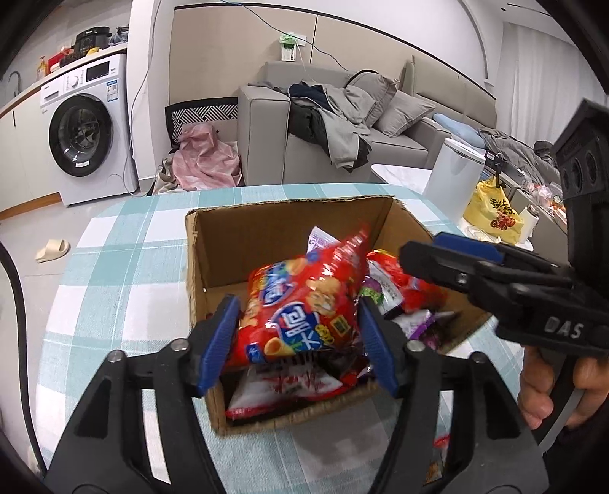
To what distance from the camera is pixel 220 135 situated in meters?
2.05

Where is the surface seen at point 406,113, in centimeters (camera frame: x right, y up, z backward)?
(97.4, 113.8, -173.4)

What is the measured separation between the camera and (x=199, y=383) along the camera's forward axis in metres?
0.06

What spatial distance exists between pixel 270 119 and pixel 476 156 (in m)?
1.08

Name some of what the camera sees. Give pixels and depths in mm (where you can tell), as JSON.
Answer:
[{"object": "washing machine", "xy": [84, 125]}, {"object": "red biscuit bag", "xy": [301, 304], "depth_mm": 121}, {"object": "white bin", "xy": [453, 171], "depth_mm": 632}, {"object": "cardboard box", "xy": [289, 224], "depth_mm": 250}, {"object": "sofa", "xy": [391, 149], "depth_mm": 1633}, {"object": "yellow bag", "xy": [495, 213], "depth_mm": 685}]

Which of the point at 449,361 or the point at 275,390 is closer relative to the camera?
the point at 449,361

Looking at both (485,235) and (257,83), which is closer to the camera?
(485,235)

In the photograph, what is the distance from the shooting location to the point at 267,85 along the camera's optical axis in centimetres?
179.8

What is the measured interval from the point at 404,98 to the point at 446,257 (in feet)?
7.50

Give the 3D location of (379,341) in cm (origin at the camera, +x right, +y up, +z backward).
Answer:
(3.2, -4.0, -8.2)

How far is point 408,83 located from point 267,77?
5.559 feet

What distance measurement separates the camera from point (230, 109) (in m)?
1.93

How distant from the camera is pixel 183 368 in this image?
64 millimetres

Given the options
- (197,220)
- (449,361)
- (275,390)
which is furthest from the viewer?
(197,220)

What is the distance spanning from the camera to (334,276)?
0.13 m

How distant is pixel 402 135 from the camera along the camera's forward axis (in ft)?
6.25

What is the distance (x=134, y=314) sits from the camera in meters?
0.24

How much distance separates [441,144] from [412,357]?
7.423 ft
